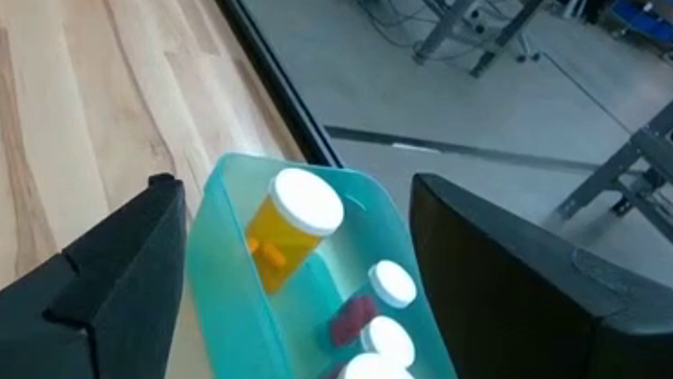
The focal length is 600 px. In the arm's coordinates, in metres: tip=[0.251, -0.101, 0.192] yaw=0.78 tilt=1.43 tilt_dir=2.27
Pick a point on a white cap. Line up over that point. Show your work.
White cap: at (305, 200)
Going straight down, the gripper lands: below the picture
Error right in the picture ≈ 0.082 m
Error up in the picture ≈ 0.183 m
Picture right, in the arm's axes = (cos(yaw), sin(yaw)) = (cos(0.78), sin(0.78)) = (0.711, 0.703)
Picture up, in the arm's axes = (-sin(yaw), cos(yaw)) = (-0.703, 0.711)
Move = error right × picture right + error up × picture up = 0.082 × (0.711, 0.703) + 0.183 × (-0.703, 0.711) = (-0.070, 0.188) m
Goal = tip + move = (0.251, -0.101) + (-0.070, 0.188) = (0.181, 0.087) m
Length of the move = √((-0.070)² + 0.188²) = 0.201 m
Lined up already (within 0.02 m)? 0.201 ≥ 0.02, so no
